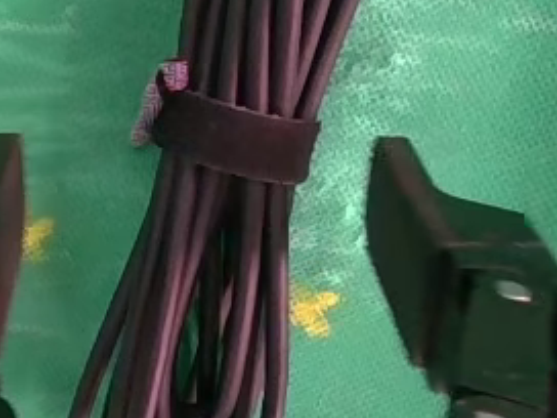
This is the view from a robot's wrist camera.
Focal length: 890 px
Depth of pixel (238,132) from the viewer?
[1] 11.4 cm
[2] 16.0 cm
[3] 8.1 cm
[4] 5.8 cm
2
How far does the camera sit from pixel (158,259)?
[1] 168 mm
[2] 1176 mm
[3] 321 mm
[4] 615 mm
1
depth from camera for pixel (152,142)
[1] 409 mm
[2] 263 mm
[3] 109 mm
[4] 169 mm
4
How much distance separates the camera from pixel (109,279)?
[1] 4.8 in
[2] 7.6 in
2
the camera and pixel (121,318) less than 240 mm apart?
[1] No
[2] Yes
2
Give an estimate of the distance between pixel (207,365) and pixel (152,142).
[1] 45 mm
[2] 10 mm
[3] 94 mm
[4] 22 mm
1
